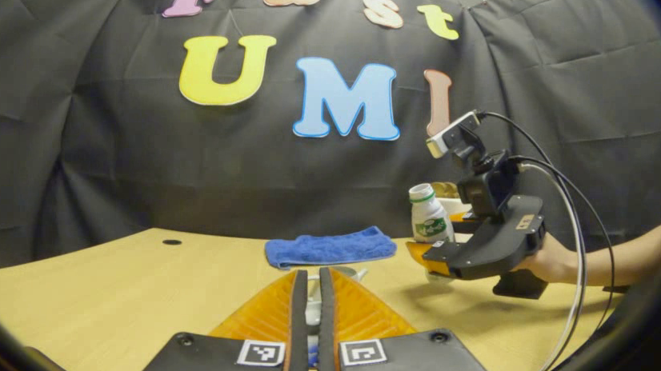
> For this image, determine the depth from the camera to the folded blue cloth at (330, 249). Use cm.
64.9 cm
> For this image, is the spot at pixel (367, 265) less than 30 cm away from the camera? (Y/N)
N
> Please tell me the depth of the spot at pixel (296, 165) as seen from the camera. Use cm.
82.0 cm
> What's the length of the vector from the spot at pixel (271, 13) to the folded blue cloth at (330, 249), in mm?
988 mm
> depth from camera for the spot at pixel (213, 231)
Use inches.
31.2 in
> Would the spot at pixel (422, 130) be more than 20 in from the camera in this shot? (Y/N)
Y
